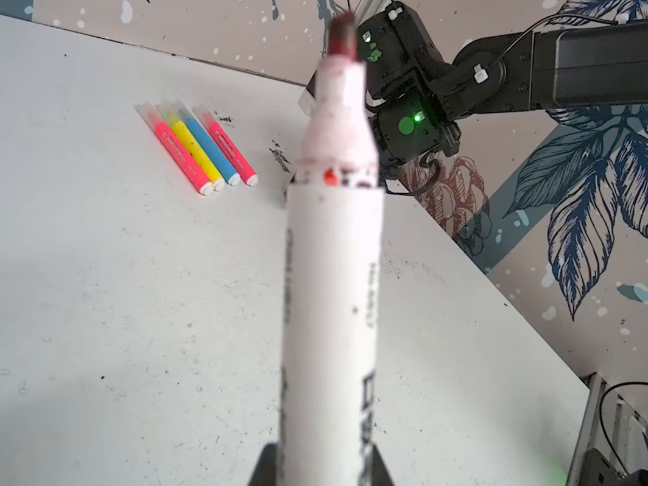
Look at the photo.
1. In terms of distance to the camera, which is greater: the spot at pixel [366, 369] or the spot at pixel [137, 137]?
the spot at pixel [137, 137]
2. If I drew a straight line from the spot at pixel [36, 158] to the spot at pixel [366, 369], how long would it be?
about 38 cm
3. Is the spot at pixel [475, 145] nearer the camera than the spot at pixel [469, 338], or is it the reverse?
the spot at pixel [469, 338]
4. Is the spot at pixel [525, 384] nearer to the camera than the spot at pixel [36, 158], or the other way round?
the spot at pixel [36, 158]
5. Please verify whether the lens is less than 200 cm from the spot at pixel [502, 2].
yes
